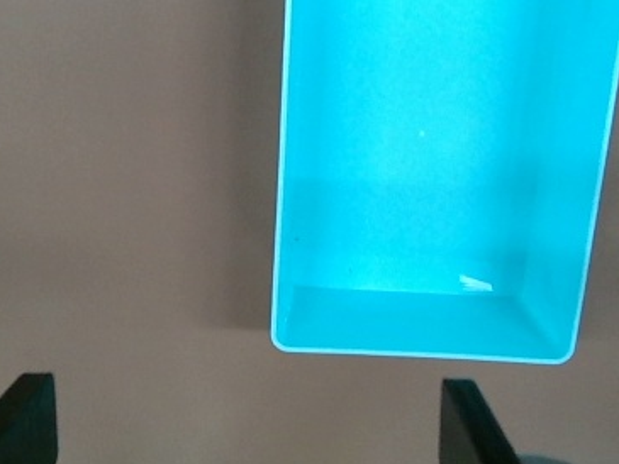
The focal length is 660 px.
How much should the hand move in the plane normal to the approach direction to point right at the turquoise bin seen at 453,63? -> Right 14.8 centimetres and up 8.8 centimetres
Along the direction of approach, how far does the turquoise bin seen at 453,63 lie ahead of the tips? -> 40.8 centimetres
